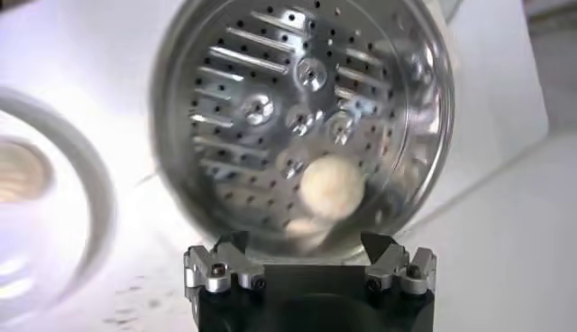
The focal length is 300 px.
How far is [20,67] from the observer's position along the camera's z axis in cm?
39.2

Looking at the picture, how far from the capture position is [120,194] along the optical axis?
17.69 inches

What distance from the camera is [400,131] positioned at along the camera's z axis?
369 mm

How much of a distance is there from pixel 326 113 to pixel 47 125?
39.0 cm

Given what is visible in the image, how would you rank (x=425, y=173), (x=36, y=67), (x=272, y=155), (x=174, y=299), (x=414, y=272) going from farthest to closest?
1. (x=174, y=299)
2. (x=36, y=67)
3. (x=272, y=155)
4. (x=425, y=173)
5. (x=414, y=272)

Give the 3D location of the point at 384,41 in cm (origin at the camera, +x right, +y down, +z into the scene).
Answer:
(11.0, -15.0, 34.8)

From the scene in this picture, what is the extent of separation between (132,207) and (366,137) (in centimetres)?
36.7

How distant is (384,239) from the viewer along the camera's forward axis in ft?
0.683

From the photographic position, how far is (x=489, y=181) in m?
0.596

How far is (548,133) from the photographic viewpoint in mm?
631

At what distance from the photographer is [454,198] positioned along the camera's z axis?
0.603 meters

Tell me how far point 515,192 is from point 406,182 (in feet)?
1.131

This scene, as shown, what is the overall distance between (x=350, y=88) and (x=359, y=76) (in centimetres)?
1.8

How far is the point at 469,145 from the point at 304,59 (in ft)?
1.445

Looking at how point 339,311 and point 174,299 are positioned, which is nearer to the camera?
point 339,311

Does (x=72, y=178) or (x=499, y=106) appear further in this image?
(x=499, y=106)

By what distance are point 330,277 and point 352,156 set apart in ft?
0.766

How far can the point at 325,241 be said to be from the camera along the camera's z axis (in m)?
0.328

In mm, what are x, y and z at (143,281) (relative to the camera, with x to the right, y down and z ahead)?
(-242, 186, 480)

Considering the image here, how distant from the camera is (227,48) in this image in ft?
1.030

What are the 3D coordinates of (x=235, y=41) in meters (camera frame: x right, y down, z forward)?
(-0.060, -0.134, 0.314)

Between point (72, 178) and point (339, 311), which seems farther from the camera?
point (72, 178)

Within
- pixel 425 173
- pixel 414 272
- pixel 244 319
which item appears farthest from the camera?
pixel 425 173
